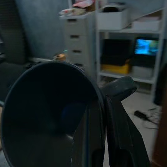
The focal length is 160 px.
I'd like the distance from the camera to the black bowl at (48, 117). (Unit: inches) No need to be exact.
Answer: 6 in
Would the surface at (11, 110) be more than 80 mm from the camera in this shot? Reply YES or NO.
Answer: YES
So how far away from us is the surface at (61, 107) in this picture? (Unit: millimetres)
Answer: 156 mm
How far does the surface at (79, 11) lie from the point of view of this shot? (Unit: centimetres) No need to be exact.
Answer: 123 cm
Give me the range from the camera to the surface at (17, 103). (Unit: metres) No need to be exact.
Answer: 0.12 m
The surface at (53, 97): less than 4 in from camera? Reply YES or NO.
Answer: NO
